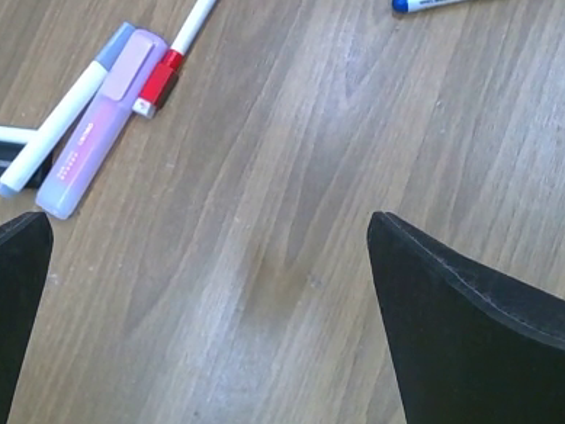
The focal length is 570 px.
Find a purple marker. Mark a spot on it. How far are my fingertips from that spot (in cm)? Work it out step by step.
Where the fingertips would meet: pixel (207, 226), depth ≈ 14.9 cm
Purple marker: pixel (98, 132), depth ≈ 32.3 cm
Forward = object depth − fingertip depth = 32.3 − 14.9 = 17.4 cm
Right of the fingertips ≈ -6.9 cm
Down from the fingertips ≈ -3.1 cm
Distance = √(forward² + right² + down²) = √(17.4² + (-6.9)² + (-3.1)²) = 19.0 cm
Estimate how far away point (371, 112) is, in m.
0.31
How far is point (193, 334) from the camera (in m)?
0.31
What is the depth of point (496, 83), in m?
0.30
